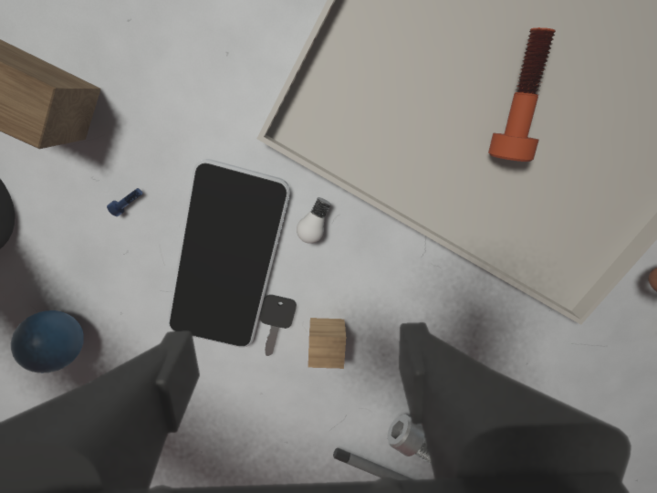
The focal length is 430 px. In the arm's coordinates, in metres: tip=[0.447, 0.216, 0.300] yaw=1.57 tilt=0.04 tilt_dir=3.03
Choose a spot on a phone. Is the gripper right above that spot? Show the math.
Phone: pixel (226, 252)
Spot straight below the gripper: (314, 181)
Gap right in the picture ≈ -0.071 m
Gap up in the picture ≈ -0.051 m
Picture right, in the arm's axes = (cos(yaw), sin(yaw)) = (cos(1.57), sin(1.57)) = (0.001, 1.000)
Picture up, in the arm's axes = (-sin(yaw), cos(yaw)) = (-1.000, 0.001)
Move = gap right × picture right + gap up × picture up = -0.071 × (0.001, 1.000) + (-0.051) × (-1.000, 0.001) = (0.051, -0.071) m
New position = tip + move = (0.447, 0.216) + (0.051, -0.071) = (0.498, 0.145) m
Distance to move = √(0.051² + (-0.071)²) = 0.087 m
Lined up (within 0.02 m)? 0.087 ≥ 0.02, so no
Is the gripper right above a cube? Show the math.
Cube: pixel (327, 343)
Spot straight below the gripper: (314, 181)
Gap right in the picture ≈ 0.004 m
Gap up in the picture ≈ -0.124 m
Picture right, in the arm's axes = (cos(yaw), sin(yaw)) = (cos(1.57), sin(1.57)) = (0.001, 1.000)
Picture up, in the arm's axes = (-sin(yaw), cos(yaw)) = (-1.000, 0.001)
Move = gap right × picture right + gap up × picture up = 0.004 × (0.001, 1.000) + (-0.124) × (-1.000, 0.001) = (0.124, 0.004) m
New position = tip + move = (0.447, 0.216) + (0.124, 0.004) = (0.571, 0.220) m
Distance to move = √(0.124² + 0.004²) = 0.124 m
Lined up (within 0.02 m)? 0.124 ≥ 0.02, so no
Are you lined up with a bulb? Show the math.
Bulb: pixel (313, 222)
Spot straight below the gripper: (314, 181)
Gap right in the picture ≈ -0.001 m
Gap up in the picture ≈ -0.026 m
Picture right, in the arm's axes = (cos(yaw), sin(yaw)) = (cos(1.57), sin(1.57)) = (0.001, 1.000)
Picture up, in the arm's axes = (-sin(yaw), cos(yaw)) = (-1.000, 0.001)
Move = gap right × picture right + gap up × picture up = -0.001 × (0.001, 1.000) + (-0.026) × (-1.000, 0.001) = (0.026, -0.001) m
New position = tip + move = (0.447, 0.216) + (0.026, -0.001) = (0.473, 0.215) m
Distance to move = √(0.026² + (-0.001)²) = 0.026 m
Lined up (within 0.02 m)? 0.026 ≥ 0.02, so no
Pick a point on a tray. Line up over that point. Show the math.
Tray: pixel (441, 108)
Spot straight below the gripper: (314, 181)
Gap right in the picture ≈ 0.094 m
Gap up in the picture ≈ 0.050 m
Picture right, in the arm's axes = (cos(yaw), sin(yaw)) = (cos(1.57), sin(1.57)) = (0.001, 1.000)
Picture up, in the arm's axes = (-sin(yaw), cos(yaw)) = (-1.000, 0.001)
Move = gap right × picture right + gap up × picture up = 0.094 × (0.001, 1.000) + 0.050 × (-1.000, 0.001) = (-0.050, 0.094) m
New position = tip + move = (0.447, 0.216) + (-0.050, 0.094) = (0.397, 0.310) m
Distance to move = √((-0.050)² + 0.094²) = 0.106 m
Lined up already (within 0.02 m)? 0.106 ≥ 0.02, so no
